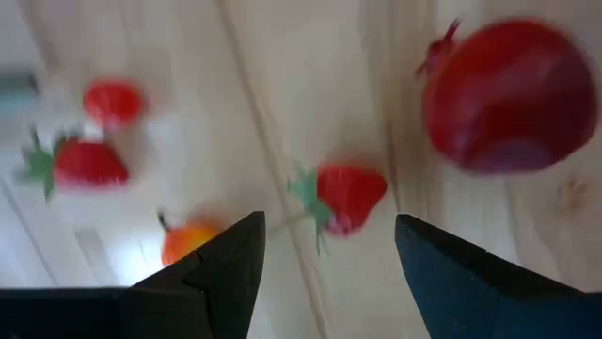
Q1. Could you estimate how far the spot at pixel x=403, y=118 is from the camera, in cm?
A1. About 13 cm.

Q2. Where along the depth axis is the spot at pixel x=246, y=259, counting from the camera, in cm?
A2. About 8 cm.

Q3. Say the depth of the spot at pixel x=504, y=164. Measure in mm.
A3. About 87 mm.

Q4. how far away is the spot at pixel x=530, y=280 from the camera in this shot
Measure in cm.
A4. About 6 cm.

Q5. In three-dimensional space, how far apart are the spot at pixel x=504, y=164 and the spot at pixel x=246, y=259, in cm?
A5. About 8 cm.

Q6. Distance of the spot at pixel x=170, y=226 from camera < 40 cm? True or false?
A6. True.

